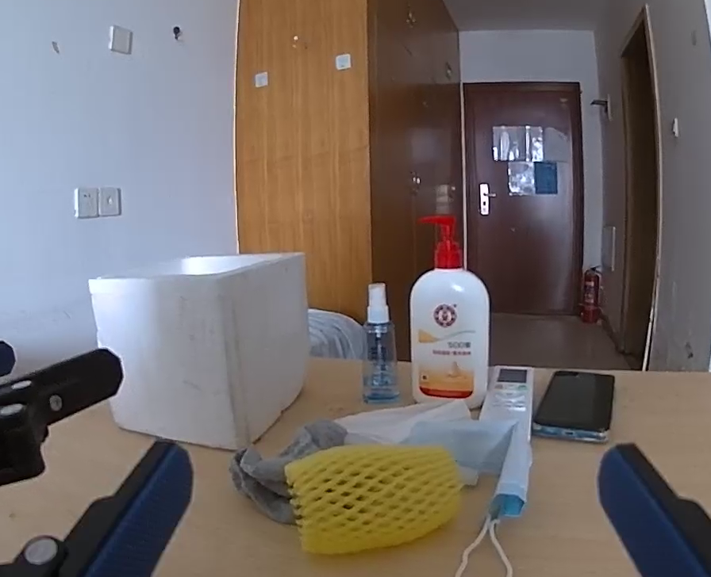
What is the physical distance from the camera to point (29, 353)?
3.530ft

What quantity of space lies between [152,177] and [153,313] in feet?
4.184

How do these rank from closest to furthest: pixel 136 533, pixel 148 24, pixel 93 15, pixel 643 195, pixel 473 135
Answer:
pixel 136 533 → pixel 93 15 → pixel 148 24 → pixel 643 195 → pixel 473 135

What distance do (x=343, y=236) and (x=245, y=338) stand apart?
1.469m

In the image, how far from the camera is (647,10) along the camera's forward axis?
72.73 inches

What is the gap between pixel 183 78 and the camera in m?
1.604

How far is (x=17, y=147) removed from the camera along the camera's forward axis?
1005mm

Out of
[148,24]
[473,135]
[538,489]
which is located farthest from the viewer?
[473,135]

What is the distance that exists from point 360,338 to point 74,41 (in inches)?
56.88

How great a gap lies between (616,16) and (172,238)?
3.075 meters

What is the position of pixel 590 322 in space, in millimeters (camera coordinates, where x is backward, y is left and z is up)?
(-3699, -1945, -278)

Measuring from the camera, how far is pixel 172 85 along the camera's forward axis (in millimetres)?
1560

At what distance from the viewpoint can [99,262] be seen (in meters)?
1.321

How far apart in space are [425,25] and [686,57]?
5.393ft

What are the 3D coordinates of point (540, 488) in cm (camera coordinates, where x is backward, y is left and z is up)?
(-33.3, -14.1, -15.4)

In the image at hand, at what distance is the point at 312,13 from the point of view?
1757mm

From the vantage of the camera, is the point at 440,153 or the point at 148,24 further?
the point at 440,153

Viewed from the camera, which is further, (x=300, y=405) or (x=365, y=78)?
(x=365, y=78)

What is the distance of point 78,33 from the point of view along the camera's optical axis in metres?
1.125

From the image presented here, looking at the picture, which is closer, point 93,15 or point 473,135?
point 93,15

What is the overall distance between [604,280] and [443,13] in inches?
96.49

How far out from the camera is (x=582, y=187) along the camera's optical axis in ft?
12.374

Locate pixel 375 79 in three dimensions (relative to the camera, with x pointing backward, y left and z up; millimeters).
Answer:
(-1825, -70, 838)
